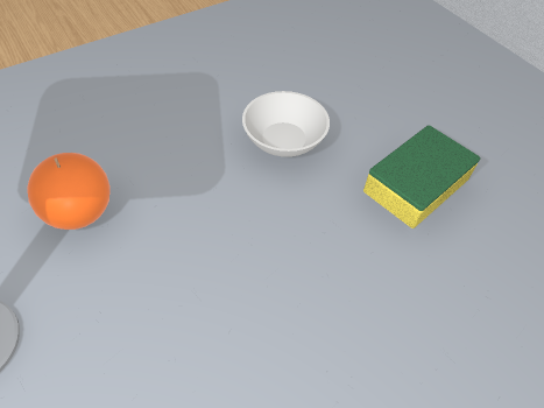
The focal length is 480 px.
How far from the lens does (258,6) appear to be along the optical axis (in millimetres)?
708

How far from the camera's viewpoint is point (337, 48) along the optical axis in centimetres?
65.1

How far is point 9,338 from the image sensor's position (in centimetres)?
37.7

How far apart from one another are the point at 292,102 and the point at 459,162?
0.617 ft

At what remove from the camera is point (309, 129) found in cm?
54.2

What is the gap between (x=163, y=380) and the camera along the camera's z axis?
37.2 centimetres

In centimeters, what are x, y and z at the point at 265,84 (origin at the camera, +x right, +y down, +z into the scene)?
(-0.9, -14.8, 59.9)

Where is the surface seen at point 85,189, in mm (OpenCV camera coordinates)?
(-163, -13, 414)

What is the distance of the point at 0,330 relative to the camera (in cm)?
38.1

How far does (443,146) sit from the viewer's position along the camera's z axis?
1.631 ft

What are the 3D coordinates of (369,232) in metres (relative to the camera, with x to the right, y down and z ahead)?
(0.094, 0.027, 0.469)

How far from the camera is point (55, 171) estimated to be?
0.410 m

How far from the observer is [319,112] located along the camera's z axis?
533 millimetres
